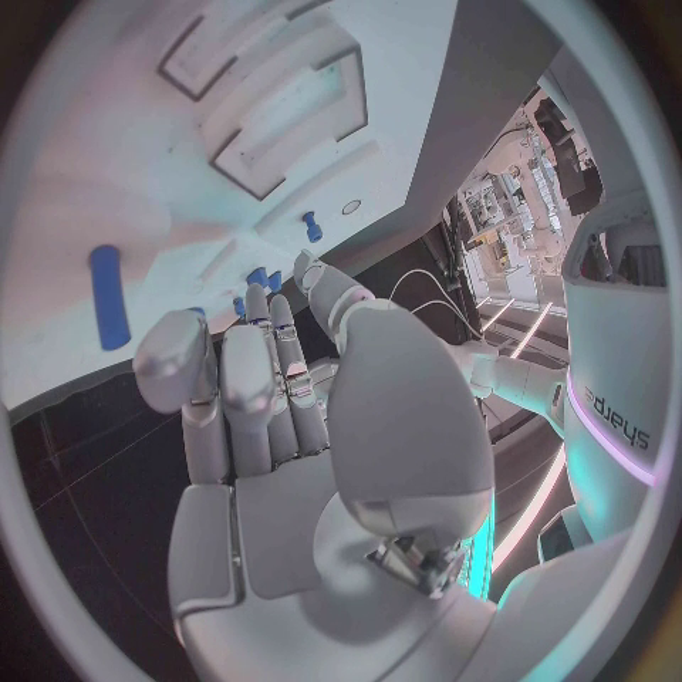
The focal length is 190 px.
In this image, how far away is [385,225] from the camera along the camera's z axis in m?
0.320

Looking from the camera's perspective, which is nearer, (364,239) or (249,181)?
(249,181)

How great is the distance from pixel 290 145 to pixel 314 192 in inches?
2.57

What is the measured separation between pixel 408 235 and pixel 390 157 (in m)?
0.410

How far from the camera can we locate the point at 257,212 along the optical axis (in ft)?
0.417

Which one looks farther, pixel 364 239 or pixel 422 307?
pixel 422 307

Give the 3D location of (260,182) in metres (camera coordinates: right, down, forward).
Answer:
(-0.037, -0.064, 0.081)

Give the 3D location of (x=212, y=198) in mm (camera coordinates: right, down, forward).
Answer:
(-73, -68, 90)

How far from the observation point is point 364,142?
0.109m

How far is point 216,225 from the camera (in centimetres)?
11.2

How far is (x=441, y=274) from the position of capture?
0.661 metres

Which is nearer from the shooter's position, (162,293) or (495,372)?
(162,293)

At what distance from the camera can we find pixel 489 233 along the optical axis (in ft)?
7.659

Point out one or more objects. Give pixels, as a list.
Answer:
- board (141, 128)

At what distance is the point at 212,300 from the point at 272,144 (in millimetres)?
201

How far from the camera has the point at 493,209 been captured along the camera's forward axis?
2237 mm

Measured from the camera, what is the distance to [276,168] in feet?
0.260

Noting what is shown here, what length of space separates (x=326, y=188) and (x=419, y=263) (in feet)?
2.111
